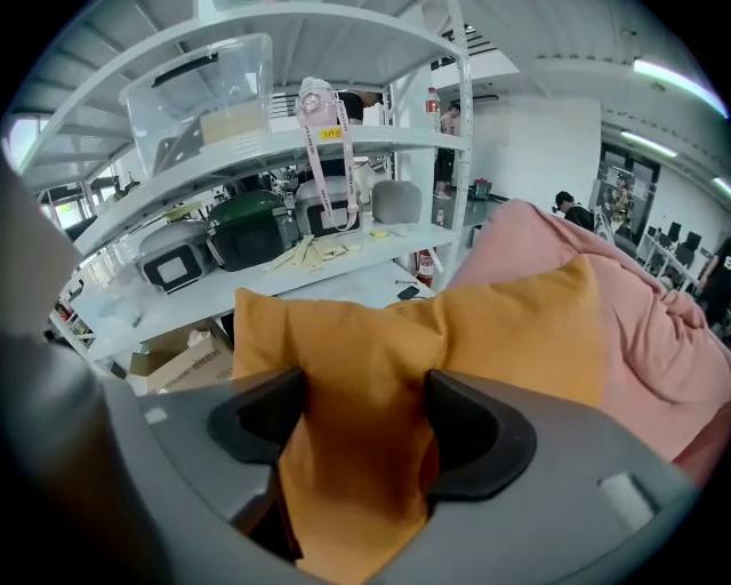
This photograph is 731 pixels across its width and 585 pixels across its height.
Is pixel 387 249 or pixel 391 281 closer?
pixel 387 249

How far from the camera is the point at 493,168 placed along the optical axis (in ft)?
9.368

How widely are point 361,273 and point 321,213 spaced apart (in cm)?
62.4

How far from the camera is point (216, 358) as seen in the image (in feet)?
1.948

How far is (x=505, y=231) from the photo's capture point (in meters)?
0.172

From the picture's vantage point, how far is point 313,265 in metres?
0.562

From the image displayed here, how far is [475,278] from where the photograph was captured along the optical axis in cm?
17.5

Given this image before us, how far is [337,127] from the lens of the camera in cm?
36.1

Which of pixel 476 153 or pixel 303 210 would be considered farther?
pixel 476 153

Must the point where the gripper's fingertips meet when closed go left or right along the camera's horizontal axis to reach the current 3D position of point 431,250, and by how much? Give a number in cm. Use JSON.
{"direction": "right", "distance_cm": 39.9}

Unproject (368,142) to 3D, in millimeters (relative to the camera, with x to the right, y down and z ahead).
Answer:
(10, -421, 428)

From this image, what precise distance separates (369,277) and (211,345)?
100.0 cm

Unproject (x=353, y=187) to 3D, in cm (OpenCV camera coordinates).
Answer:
(-3.4, -28.3, 46.8)

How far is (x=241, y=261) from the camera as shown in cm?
58.1

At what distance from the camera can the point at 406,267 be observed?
138.0 centimetres

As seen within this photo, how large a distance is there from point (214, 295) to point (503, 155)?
489.7cm

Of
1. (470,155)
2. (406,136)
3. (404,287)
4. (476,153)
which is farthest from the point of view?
(476,153)

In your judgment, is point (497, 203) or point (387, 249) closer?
point (387, 249)

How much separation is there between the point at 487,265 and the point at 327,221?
2.271ft

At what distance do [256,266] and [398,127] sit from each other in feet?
2.291

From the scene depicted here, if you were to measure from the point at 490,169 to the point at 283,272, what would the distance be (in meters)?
4.613

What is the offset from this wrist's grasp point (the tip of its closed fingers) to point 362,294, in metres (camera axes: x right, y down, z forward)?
(-0.008, 0.009, 0.981)

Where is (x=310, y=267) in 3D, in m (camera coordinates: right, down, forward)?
(-0.181, -0.054, 0.552)

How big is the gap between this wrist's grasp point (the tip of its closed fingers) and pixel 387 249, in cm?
59.5

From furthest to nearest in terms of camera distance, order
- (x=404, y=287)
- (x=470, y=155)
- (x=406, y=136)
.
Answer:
(x=404, y=287) > (x=470, y=155) > (x=406, y=136)

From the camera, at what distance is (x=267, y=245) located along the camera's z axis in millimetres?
596
